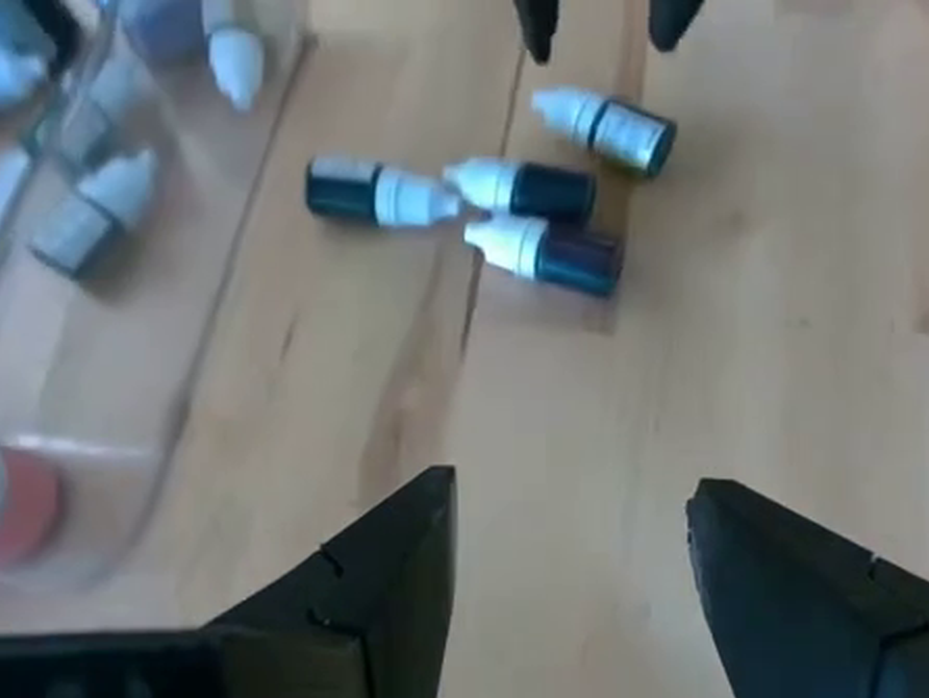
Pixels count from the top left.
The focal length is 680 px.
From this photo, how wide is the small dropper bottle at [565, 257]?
1.7 cm
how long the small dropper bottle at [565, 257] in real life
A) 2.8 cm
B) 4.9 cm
B
